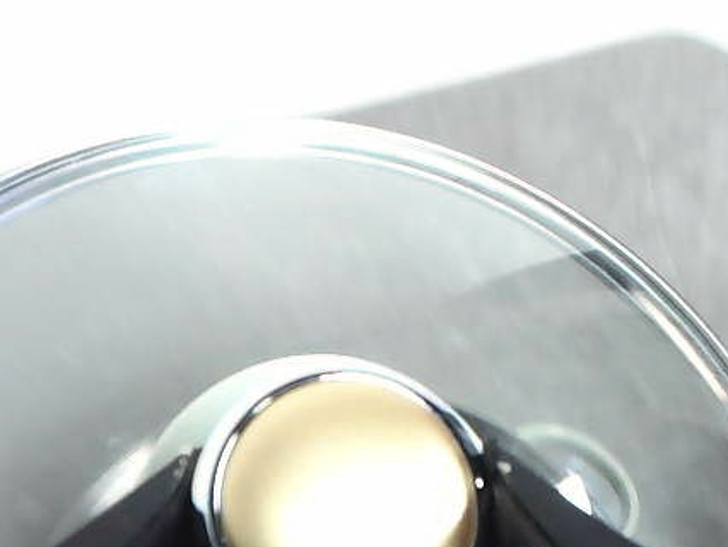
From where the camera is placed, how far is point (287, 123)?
0.224 meters

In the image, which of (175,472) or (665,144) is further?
(665,144)

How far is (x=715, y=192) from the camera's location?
2.516 ft

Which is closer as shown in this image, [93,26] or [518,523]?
[518,523]

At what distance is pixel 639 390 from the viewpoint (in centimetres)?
53.7

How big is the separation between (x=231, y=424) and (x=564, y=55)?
927 mm

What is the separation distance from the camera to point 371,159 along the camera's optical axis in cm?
25.7

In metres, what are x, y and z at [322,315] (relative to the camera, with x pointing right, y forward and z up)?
(-0.033, 0.600, -0.033)

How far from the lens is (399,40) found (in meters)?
0.794

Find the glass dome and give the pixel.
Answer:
(294, 330)

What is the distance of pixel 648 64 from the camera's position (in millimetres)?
956

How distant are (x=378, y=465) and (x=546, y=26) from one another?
861 millimetres

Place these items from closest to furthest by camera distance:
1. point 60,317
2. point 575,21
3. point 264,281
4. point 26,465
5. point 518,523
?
1. point 518,523
2. point 26,465
3. point 60,317
4. point 264,281
5. point 575,21

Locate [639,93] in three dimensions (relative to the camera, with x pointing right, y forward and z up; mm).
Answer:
(310, 900, 202)

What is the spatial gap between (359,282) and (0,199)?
439mm

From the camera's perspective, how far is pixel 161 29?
655 millimetres

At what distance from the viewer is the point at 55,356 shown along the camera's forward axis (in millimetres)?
540
